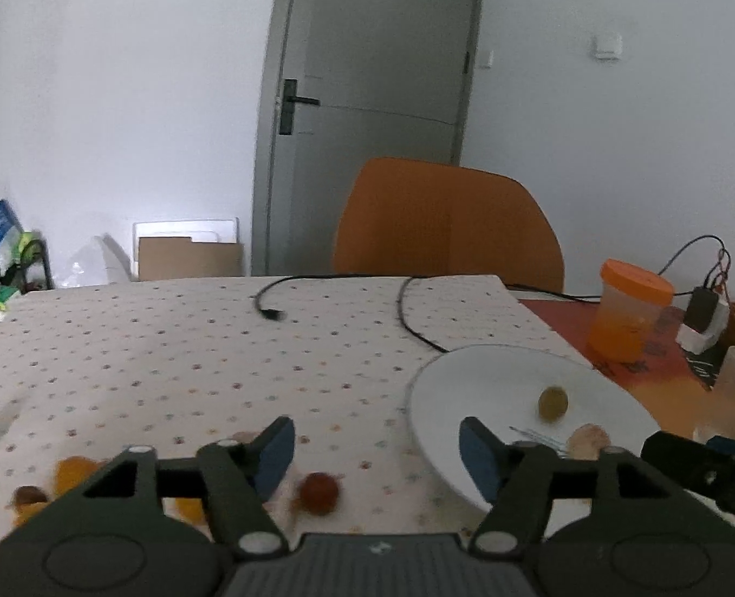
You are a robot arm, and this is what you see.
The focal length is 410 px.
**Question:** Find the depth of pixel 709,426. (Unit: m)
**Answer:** Depth: 0.266 m.

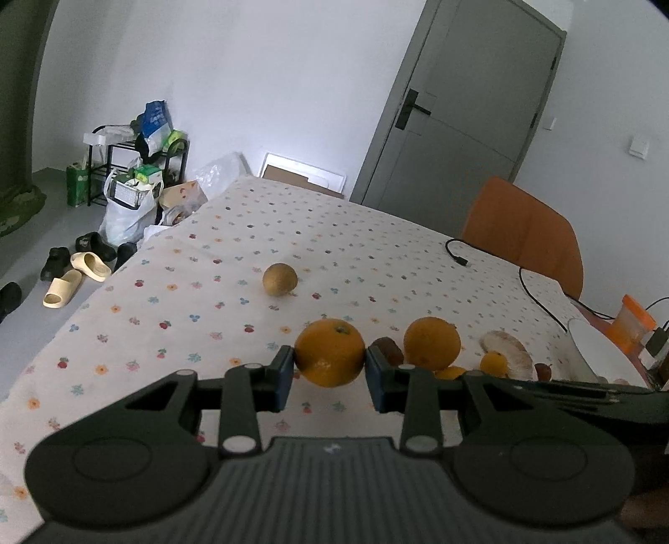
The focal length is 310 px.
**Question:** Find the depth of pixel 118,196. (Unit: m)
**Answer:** Depth: 1.270 m.

